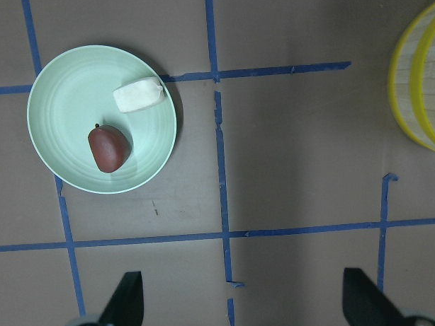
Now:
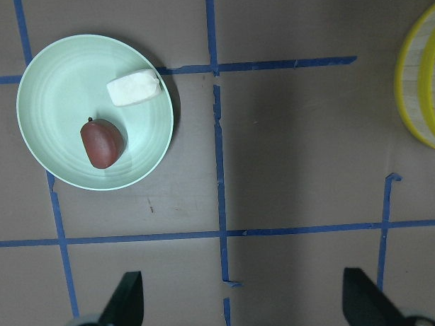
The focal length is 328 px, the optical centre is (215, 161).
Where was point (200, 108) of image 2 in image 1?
[202, 113]
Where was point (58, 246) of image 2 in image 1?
[66, 249]
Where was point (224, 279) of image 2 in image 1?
[227, 280]
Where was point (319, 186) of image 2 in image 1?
[318, 187]
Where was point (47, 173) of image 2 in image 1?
[56, 178]
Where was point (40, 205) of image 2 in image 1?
[48, 209]
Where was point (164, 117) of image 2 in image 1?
[167, 123]
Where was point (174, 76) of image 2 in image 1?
[177, 83]
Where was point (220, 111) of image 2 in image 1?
[221, 116]
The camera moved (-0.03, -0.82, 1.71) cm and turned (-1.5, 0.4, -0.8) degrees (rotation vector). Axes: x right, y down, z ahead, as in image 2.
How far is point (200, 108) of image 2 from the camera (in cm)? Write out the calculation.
Match in image 1: (202, 113)
Lens distortion: small
With the camera's turn undone = (202, 113) rotated by (1.5, -0.4, 0.8) degrees = (200, 104)
Disparity in y = 104 − 108 = -4 px, too small to triangulate
Depth by eye ≈ 44.4 cm
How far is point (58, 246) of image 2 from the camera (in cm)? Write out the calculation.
Match in image 1: (66, 249)
Lens distortion: small
With the camera's turn undone = (66, 249) rotated by (1.5, -0.4, 0.8) degrees = (63, 238)
Disparity in y = 238 − 246 = -8 px, too small to triangulate
Depth by eye ≈ 49.6 cm
